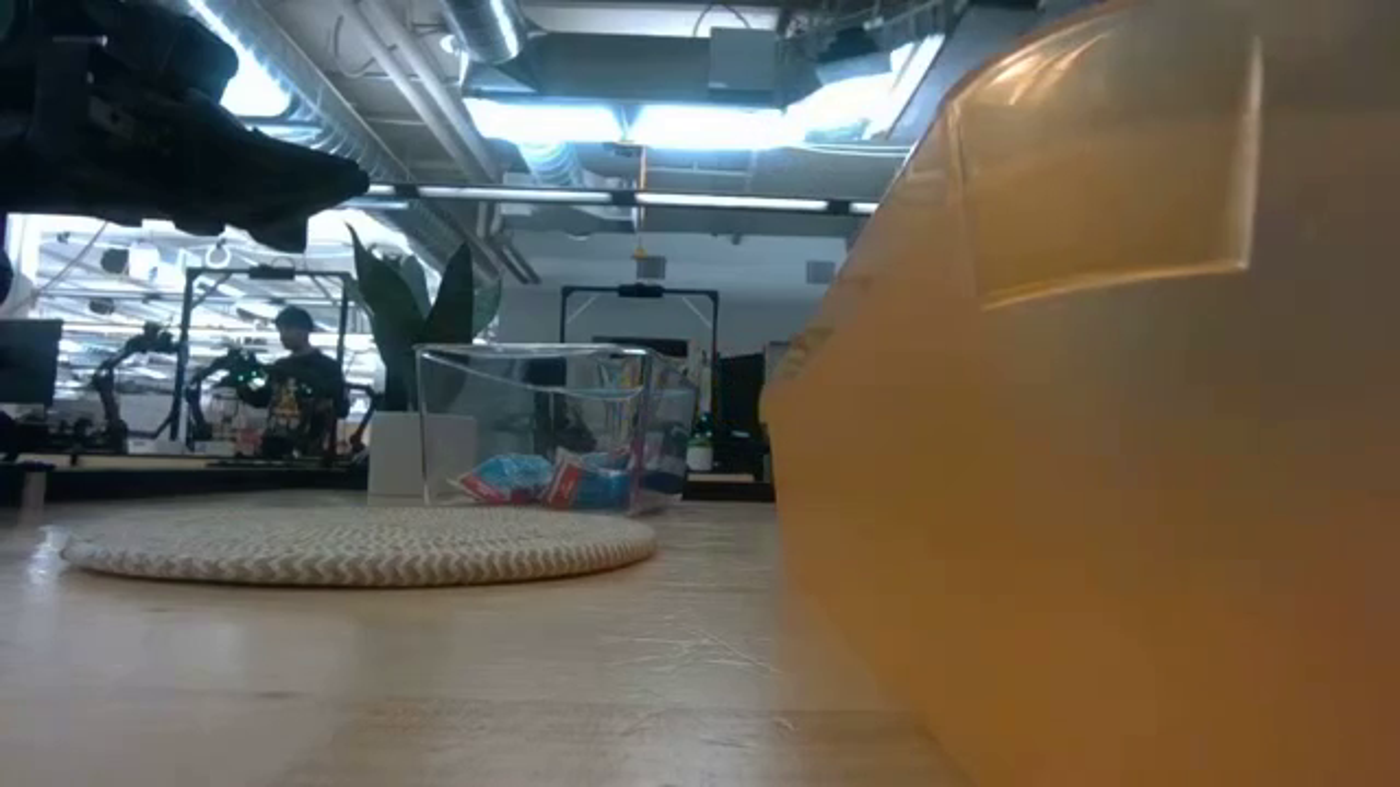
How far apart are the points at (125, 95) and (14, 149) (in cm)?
6.3
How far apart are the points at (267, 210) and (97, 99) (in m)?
0.103
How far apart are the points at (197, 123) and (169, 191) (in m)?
0.054
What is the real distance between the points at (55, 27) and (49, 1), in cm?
1.3
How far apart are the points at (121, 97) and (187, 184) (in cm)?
6.3
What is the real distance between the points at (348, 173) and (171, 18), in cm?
11.2
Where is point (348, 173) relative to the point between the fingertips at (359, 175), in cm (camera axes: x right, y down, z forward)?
-0.1, 0.2, -1.0
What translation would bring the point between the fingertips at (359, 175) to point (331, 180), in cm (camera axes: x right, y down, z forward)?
-0.9, 0.6, -1.2
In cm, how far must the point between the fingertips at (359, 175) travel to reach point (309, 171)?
2.5
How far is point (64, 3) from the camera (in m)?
0.383
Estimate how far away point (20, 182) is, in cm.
36.7
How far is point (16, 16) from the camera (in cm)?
36.9
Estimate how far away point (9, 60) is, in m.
0.367
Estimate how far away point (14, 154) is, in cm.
36.1
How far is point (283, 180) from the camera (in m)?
0.375
